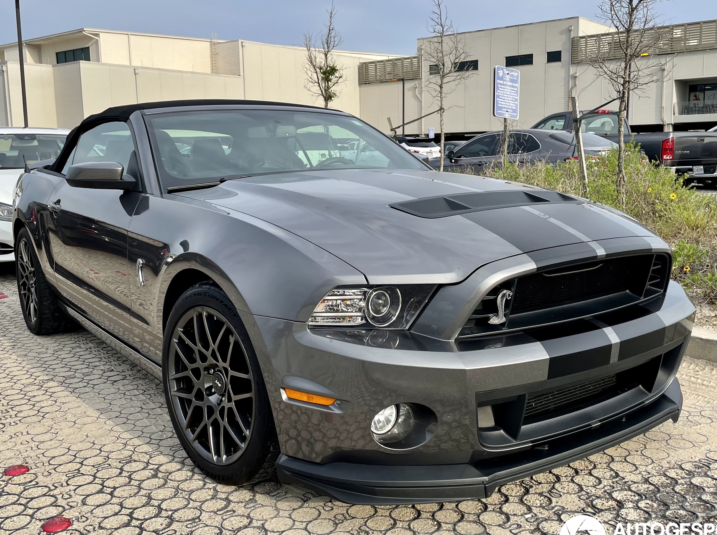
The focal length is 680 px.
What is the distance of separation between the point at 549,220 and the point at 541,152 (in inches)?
325

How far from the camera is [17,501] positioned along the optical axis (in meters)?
2.52

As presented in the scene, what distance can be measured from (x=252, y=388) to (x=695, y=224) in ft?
17.2

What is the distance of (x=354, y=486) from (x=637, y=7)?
7109 millimetres

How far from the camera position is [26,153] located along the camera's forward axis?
26.0ft

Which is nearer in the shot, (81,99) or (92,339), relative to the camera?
(92,339)

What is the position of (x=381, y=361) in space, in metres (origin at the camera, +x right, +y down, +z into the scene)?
(0.07, 0.28, 2.04)

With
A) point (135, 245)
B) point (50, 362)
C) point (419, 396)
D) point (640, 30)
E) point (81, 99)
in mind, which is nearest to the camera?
point (419, 396)

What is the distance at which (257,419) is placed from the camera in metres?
2.32

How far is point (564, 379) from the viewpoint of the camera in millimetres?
2200

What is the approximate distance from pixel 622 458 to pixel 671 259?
0.85 m

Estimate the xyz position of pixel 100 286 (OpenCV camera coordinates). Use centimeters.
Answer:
(-135, 10, 354)

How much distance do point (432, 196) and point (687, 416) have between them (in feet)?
5.61

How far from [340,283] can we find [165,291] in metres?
1.04

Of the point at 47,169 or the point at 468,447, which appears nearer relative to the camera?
the point at 468,447

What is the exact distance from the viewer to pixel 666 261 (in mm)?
2729

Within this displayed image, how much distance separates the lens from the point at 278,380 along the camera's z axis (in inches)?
86.6

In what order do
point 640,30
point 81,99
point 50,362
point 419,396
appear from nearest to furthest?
point 419,396 → point 50,362 → point 640,30 → point 81,99

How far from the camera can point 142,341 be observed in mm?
3177

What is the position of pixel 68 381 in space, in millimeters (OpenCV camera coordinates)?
(-1679, 657, 3910)

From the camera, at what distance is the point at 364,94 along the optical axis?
5269 centimetres

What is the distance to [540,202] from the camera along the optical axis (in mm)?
2790

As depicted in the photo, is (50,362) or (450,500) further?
(50,362)
